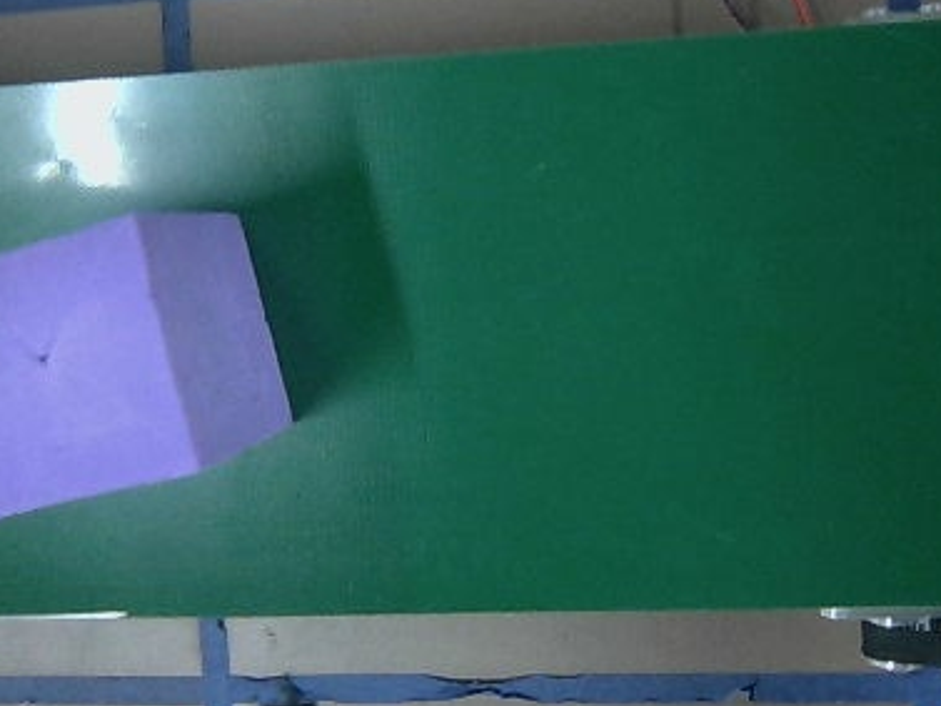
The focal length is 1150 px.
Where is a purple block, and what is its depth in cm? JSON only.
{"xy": [93, 360], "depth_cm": 26.9}
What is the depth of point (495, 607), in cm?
30.8
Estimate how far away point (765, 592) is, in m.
0.299
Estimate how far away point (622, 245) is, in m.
0.301
